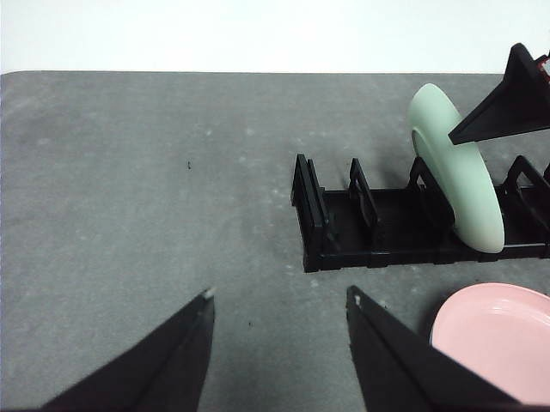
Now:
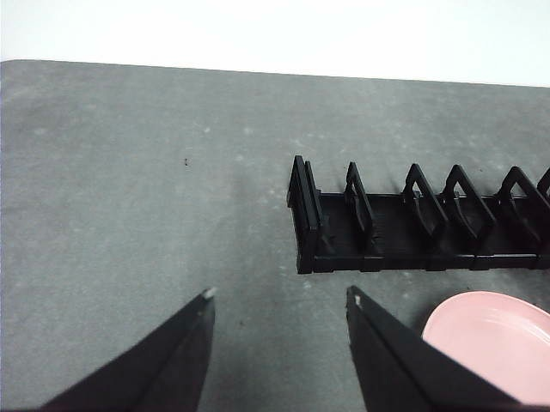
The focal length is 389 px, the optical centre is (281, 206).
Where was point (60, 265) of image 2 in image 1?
[68, 273]
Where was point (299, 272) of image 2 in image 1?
[306, 271]
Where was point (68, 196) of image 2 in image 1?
[73, 204]
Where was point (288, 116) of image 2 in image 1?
[289, 115]
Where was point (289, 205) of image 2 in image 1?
[293, 204]
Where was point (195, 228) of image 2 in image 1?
[200, 231]
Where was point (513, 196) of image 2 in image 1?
[520, 186]
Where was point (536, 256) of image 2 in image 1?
[545, 245]
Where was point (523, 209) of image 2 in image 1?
[531, 199]
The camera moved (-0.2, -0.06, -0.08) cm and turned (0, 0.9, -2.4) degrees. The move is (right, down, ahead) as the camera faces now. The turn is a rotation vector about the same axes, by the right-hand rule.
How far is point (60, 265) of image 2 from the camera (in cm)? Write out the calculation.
Same point in image 1: (68, 273)
Lens distortion: small
With the camera's turn undone = (68, 273) rotated by (0, -0.9, 2.4) degrees = (57, 264)
Parallax in x = 57 − 60 = -3 px, too small to triangulate
Depth by eye ≈ 41.4 cm
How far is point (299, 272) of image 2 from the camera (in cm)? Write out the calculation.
Same point in image 1: (306, 271)
Lens distortion: small
With the camera's turn undone = (306, 271) rotated by (0, -0.9, 2.4) degrees = (297, 272)
Parallax in x = 297 − 299 = -2 px, too small to triangulate
Depth by eye ≈ 44.0 cm
